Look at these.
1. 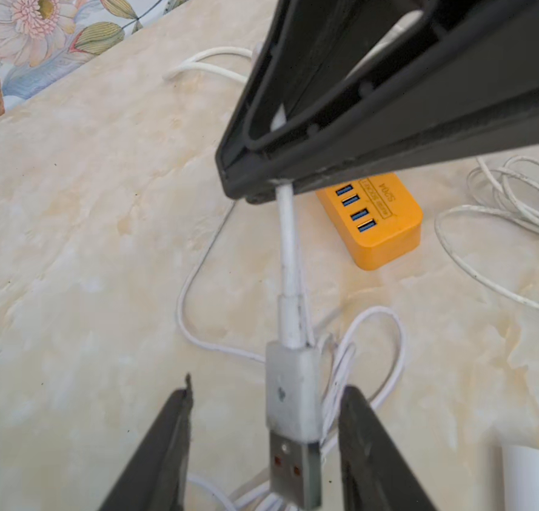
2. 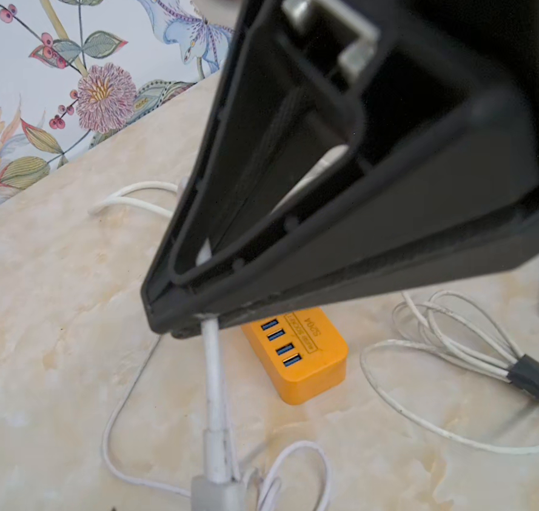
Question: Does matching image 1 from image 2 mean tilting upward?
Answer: No

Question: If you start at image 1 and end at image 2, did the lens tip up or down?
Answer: Up

